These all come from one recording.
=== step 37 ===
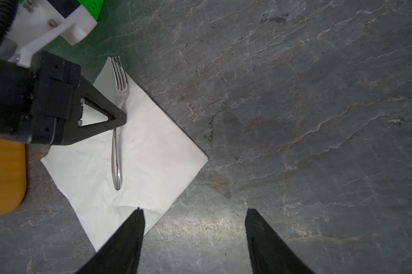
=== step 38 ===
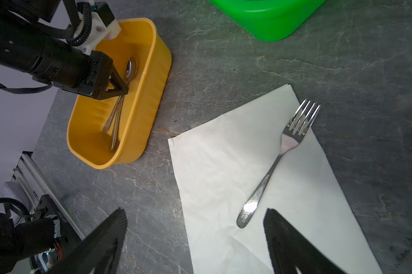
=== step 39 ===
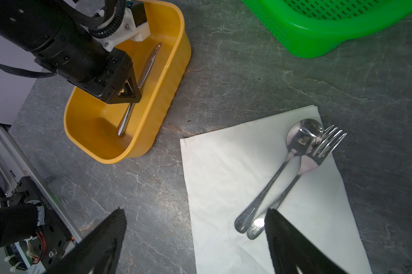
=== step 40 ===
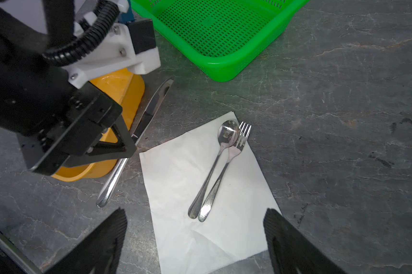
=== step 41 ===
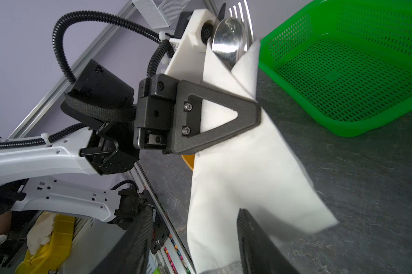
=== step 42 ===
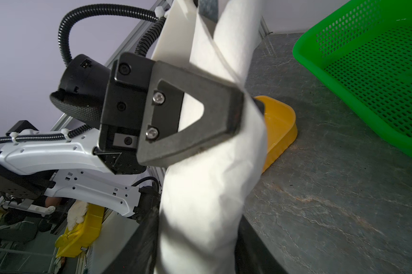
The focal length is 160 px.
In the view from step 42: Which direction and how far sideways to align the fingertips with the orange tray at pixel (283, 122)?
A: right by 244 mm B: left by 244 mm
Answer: A
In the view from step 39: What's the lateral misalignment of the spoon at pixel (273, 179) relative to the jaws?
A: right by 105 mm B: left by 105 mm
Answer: A
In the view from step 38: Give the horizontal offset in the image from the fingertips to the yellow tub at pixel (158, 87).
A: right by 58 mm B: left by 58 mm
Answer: B
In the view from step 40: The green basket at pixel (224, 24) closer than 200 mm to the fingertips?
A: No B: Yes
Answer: A
